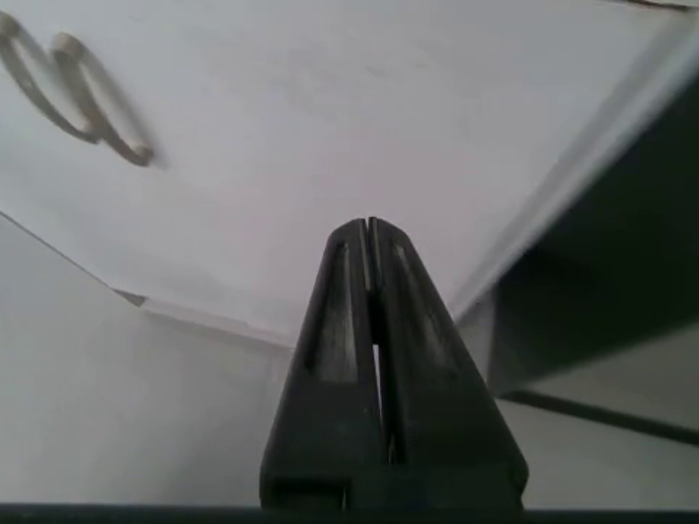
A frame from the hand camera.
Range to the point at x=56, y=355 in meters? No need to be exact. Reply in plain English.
Depth: 1.05 m.
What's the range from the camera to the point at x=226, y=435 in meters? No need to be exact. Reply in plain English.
Depth: 0.96 m.
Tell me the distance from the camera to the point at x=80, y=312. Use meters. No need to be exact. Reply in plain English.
1.09 m.
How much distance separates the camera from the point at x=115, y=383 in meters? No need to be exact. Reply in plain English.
Around 1.01 m.
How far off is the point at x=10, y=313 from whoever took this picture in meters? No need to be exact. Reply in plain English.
Somewhere near 1.09 m.
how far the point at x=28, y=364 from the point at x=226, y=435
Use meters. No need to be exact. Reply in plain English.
About 0.49 m apart.
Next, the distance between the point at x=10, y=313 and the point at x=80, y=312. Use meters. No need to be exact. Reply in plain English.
Approximately 0.17 m.
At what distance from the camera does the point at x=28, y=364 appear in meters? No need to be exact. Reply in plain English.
The camera is 1.04 m from the point at x=28, y=364.
